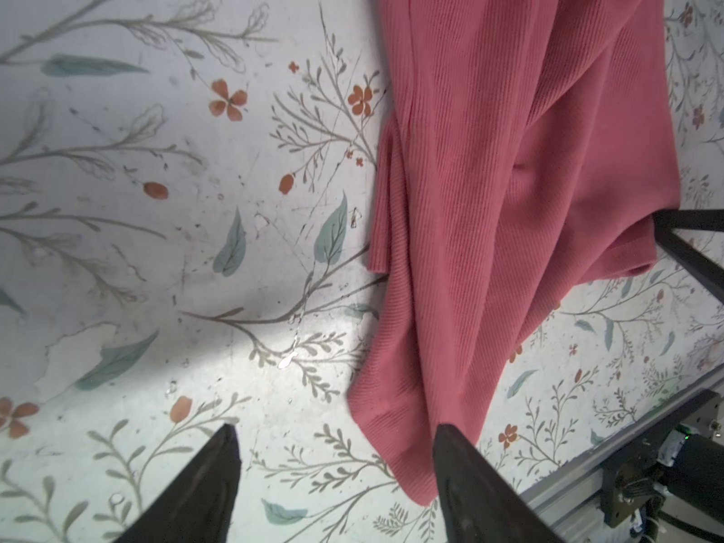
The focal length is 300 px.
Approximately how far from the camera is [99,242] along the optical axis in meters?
0.103

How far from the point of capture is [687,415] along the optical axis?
13.95 inches

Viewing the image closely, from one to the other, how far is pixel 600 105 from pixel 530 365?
0.544 ft

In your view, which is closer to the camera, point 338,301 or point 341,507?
point 338,301

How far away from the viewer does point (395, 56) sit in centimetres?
13.3

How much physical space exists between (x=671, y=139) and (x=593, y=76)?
0.125 meters

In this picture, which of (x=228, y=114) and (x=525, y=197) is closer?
(x=228, y=114)

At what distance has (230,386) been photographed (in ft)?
0.431

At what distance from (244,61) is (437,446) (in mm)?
145

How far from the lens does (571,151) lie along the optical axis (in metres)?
0.176

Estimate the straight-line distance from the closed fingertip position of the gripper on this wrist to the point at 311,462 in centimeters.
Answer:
7.8

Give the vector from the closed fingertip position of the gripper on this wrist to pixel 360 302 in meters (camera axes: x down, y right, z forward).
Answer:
(-0.036, 0.006, 0.059)

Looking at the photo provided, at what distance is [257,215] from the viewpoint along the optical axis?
0.125 metres

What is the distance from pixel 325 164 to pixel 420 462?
16.2 cm

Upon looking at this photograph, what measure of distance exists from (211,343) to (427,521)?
181mm

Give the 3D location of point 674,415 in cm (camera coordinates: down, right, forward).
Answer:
(14.1, 32.7, 34.4)

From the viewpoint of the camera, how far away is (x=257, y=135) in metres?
0.120

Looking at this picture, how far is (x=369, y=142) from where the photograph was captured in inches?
5.56

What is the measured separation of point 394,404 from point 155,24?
0.617 feet

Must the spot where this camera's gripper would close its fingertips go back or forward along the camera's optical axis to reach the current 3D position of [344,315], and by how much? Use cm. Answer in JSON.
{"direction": "forward", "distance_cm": 5.7}

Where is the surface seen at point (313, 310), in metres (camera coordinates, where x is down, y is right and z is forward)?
(0.017, -0.024, 0.143)

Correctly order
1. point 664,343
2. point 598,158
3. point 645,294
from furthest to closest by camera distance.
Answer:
point 664,343
point 645,294
point 598,158

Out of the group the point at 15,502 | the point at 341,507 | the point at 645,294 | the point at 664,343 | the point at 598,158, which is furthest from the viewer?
the point at 664,343

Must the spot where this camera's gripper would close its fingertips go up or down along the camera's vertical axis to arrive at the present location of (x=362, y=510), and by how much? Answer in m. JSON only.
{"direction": "down", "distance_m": 0.080}

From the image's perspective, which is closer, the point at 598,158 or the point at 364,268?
the point at 364,268

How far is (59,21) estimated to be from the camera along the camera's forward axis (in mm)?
90

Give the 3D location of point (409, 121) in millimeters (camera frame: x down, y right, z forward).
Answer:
(-64, 21, 139)
